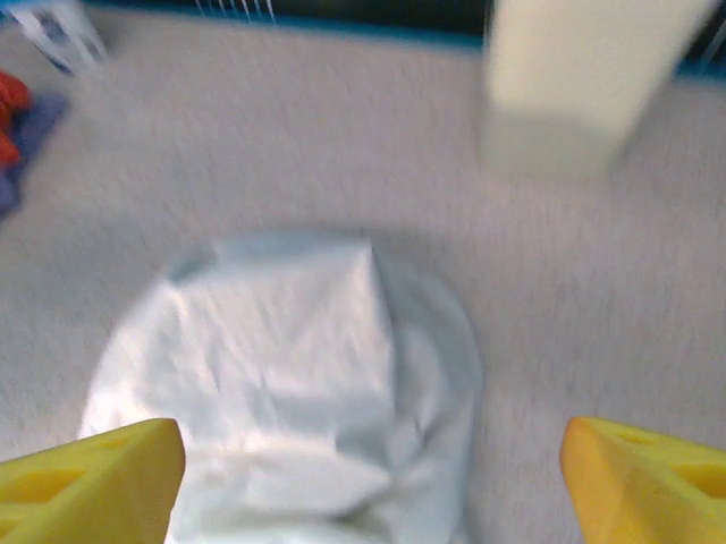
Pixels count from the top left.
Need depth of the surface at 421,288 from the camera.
Depth: 0.356 metres.
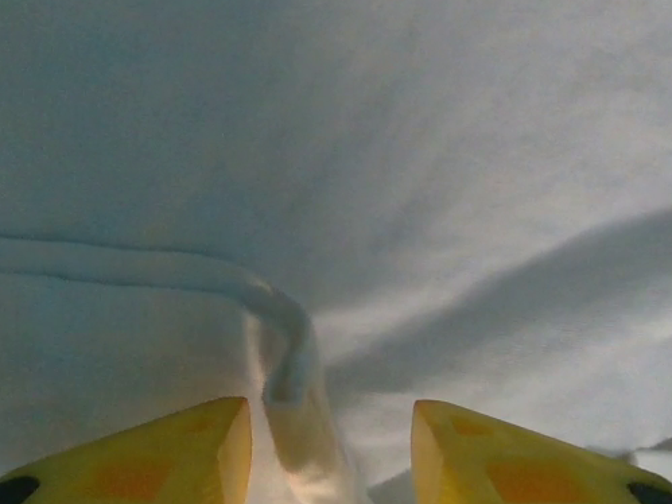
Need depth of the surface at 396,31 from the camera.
Depth: 0.097 metres.
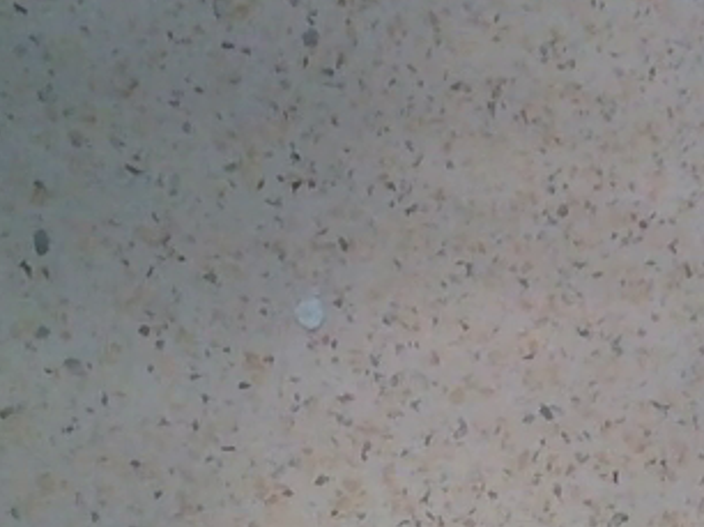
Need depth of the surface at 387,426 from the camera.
Depth: 0.223 metres.
